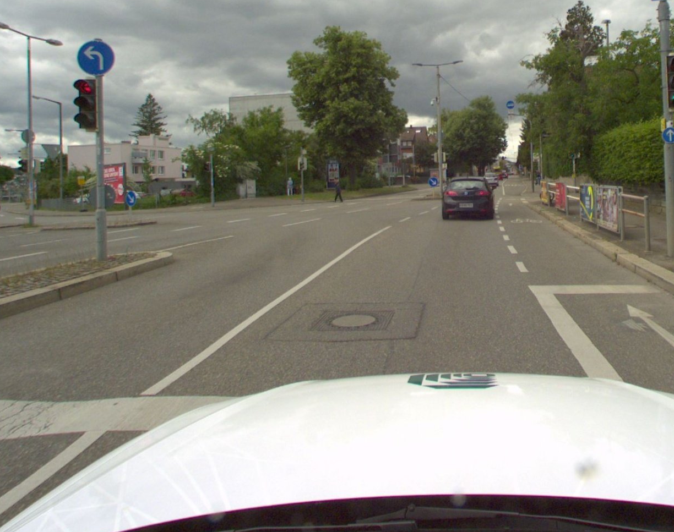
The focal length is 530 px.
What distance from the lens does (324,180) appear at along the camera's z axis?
6083 centimetres

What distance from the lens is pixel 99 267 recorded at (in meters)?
9.39

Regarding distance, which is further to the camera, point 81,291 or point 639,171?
point 639,171

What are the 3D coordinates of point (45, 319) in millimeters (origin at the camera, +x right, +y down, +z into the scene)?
(-3179, 524, 7029)

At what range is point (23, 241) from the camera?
18.4m

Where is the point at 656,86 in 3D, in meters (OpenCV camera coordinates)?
(11.50, -6.24, 16.82)

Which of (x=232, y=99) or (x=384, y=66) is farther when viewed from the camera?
(x=232, y=99)

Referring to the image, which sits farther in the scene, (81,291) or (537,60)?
(537,60)

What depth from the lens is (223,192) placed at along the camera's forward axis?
41194 millimetres

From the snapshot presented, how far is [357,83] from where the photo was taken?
44.0 m

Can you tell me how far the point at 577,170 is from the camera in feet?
102

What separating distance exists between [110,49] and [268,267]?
454cm

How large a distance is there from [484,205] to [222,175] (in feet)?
86.6

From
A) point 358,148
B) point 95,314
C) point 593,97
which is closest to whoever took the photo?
point 95,314

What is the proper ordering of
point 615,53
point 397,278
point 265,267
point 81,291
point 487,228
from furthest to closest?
point 615,53 > point 487,228 > point 265,267 > point 81,291 > point 397,278

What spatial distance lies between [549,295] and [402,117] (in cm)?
4212

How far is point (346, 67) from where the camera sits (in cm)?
4467

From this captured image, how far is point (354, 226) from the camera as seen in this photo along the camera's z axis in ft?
52.2

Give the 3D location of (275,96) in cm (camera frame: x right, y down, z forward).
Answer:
(-751, -2098, 6724)

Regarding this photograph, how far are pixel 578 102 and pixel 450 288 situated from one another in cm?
1610

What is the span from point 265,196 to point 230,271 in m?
35.5

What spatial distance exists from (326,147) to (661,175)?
1450 inches

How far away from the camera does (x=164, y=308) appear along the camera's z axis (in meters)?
7.06
